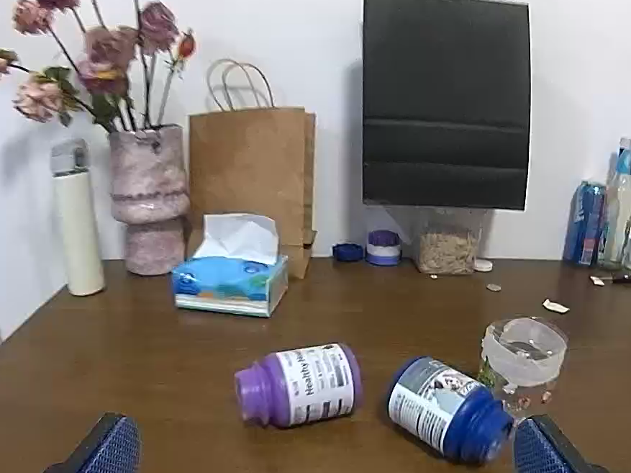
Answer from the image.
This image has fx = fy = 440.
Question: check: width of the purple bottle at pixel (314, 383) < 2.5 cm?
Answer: No

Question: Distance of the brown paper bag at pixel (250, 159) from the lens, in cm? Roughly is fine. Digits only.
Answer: 66

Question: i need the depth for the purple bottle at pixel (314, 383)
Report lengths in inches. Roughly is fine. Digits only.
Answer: 14

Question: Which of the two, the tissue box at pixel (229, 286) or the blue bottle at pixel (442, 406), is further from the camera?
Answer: tissue box

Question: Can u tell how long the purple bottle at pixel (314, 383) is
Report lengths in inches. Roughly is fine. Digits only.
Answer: 4

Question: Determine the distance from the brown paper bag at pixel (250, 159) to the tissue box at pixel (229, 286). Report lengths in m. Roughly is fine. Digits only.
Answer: 0.23

